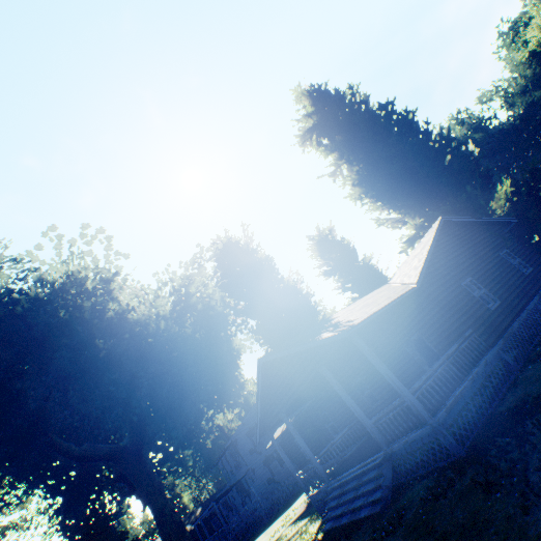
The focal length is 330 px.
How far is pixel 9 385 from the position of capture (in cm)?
2277

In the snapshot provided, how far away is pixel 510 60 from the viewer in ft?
226

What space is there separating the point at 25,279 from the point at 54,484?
16.4 meters

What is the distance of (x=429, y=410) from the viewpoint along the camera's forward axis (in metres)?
12.3

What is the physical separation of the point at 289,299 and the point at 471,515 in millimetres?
21105

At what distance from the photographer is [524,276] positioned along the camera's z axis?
1712 centimetres

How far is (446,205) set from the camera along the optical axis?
935 inches

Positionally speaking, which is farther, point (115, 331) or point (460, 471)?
point (115, 331)

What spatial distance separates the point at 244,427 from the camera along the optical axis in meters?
40.8

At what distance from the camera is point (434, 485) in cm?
933

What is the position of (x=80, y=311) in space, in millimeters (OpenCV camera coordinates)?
(-12907, 2716, 22610)

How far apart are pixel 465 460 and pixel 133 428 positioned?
24.4 meters

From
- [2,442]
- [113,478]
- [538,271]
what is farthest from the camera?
[113,478]

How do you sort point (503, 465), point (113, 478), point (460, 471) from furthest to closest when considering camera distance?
point (113, 478) > point (460, 471) > point (503, 465)

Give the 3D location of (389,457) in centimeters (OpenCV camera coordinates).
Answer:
(410, 642, 1179)

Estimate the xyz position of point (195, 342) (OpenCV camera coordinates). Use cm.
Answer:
(-684, 648, 3058)

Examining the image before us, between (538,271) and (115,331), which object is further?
(115,331)

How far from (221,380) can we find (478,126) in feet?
267

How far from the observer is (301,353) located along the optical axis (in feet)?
45.0

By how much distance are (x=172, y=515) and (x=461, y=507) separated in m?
27.7

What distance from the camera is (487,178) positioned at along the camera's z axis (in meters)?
22.0

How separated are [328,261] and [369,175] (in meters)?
11.4

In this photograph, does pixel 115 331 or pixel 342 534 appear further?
pixel 115 331
